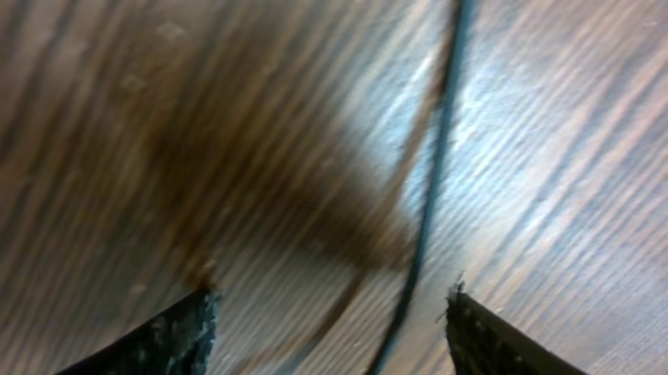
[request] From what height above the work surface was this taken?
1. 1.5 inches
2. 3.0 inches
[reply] 2
